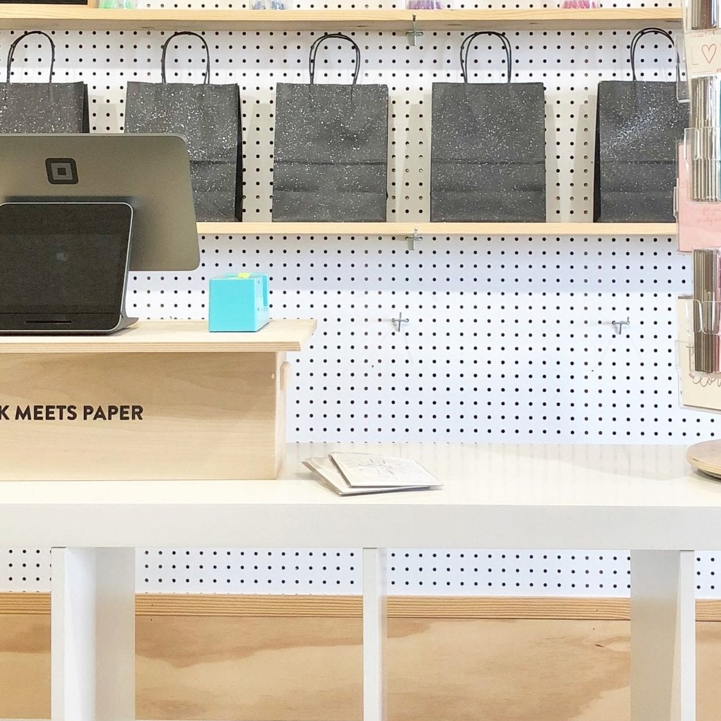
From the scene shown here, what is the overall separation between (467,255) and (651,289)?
432mm

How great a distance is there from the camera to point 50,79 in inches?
102

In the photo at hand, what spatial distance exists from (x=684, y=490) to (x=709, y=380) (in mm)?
215

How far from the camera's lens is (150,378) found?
5.20 feet

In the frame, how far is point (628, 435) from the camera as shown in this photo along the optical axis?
8.36ft

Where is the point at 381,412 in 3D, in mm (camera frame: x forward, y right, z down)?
(2608, 51, 119)

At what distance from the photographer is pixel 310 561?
262cm

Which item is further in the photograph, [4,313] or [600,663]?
[600,663]

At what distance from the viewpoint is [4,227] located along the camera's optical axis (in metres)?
1.66

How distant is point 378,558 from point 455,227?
106 cm

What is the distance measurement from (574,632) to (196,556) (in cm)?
88

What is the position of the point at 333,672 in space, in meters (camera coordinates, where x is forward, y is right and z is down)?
(2.61, -0.06, 0.71)

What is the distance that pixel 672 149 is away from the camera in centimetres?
238

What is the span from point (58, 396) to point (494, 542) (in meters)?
0.64

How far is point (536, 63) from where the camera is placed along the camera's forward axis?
2520 millimetres

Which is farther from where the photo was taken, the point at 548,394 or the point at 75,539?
the point at 548,394

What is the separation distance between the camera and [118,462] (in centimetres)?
159

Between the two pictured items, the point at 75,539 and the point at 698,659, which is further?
the point at 698,659

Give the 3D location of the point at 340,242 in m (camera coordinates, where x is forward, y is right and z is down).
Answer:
(2.59, -0.04, -0.27)

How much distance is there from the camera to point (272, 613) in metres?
2.62

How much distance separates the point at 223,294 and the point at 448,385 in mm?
1085
